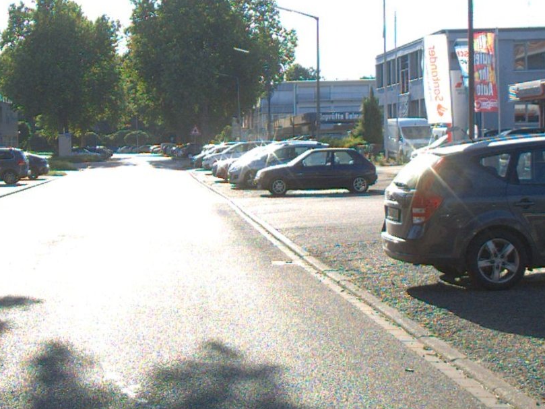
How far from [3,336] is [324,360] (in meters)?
2.69

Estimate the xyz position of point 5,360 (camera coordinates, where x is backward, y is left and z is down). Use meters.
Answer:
(-7.98, 1.98, 1.10)

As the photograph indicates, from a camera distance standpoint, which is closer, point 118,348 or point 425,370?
point 425,370

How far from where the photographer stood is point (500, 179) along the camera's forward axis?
38.6 feet

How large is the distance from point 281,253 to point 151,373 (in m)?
9.97

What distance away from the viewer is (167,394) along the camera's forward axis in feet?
23.1

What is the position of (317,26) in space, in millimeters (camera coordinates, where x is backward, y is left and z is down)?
(-62762, -2579, -9760)

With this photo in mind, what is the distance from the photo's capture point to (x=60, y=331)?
30.8ft

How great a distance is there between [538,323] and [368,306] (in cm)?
214

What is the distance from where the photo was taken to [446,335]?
948 cm

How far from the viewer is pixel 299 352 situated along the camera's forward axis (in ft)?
28.7

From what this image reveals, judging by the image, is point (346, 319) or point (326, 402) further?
point (346, 319)

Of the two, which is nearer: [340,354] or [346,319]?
[340,354]

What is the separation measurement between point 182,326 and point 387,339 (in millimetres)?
1849

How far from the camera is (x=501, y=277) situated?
11.7m

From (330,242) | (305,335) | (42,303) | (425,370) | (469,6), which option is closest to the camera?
(425,370)

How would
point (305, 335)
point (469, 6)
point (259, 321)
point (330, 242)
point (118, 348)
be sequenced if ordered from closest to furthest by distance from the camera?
point (118, 348)
point (305, 335)
point (259, 321)
point (330, 242)
point (469, 6)

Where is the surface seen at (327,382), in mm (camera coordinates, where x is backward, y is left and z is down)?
(-7506, -368, 1145)

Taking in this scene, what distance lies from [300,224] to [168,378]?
14938 millimetres

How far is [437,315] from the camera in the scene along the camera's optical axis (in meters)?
10.4

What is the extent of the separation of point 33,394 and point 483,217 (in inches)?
240

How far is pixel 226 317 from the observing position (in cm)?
1048

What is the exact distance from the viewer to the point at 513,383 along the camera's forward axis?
750 centimetres
